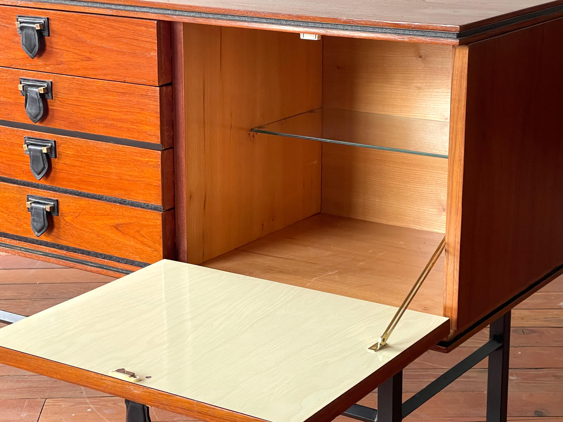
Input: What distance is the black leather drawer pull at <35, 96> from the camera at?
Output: 218 cm
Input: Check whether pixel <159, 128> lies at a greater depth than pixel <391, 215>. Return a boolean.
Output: false
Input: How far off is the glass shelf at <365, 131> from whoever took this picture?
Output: 225 cm
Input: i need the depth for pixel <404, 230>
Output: 245 cm
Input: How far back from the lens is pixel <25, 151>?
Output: 222 cm
